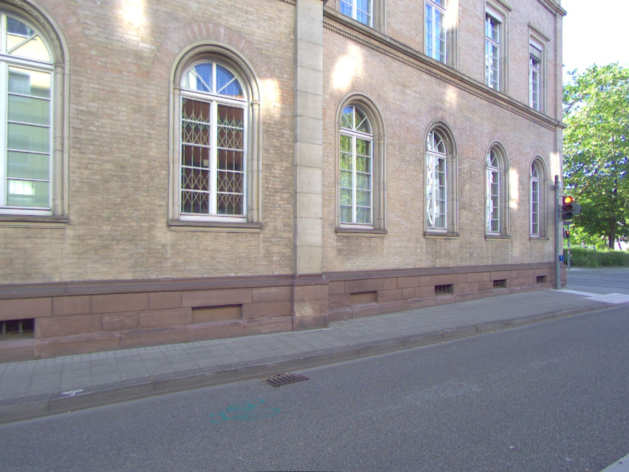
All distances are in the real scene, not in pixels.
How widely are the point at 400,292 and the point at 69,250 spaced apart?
6747mm

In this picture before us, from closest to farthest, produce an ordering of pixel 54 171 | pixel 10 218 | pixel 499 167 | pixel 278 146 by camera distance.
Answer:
pixel 10 218 < pixel 54 171 < pixel 278 146 < pixel 499 167

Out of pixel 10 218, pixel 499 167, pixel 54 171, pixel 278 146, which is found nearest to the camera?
pixel 10 218

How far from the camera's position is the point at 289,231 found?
694 centimetres

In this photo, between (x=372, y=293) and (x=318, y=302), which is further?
(x=372, y=293)

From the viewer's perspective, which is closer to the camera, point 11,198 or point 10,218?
point 10,218

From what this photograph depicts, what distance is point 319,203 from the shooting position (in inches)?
302

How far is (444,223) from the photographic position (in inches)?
426

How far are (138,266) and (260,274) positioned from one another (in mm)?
1954

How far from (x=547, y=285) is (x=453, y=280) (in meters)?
5.99

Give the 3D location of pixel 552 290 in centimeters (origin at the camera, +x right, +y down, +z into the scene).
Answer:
(762, 170, 1278)

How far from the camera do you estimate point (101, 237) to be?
5.38m

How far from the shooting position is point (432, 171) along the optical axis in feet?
36.1

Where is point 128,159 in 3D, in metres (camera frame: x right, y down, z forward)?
(-2.73, -1.08, 5.56)

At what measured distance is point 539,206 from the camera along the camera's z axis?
14629 millimetres

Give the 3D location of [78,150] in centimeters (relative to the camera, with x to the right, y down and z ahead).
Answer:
(-329, -115, 526)

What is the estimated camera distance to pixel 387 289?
28.8 ft

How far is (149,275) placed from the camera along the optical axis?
5.70 m

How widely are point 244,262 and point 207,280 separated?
0.69 m

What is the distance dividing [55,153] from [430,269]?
27.0ft

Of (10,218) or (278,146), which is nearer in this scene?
(10,218)

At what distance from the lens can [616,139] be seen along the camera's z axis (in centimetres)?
3107

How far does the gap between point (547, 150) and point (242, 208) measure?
1319 centimetres
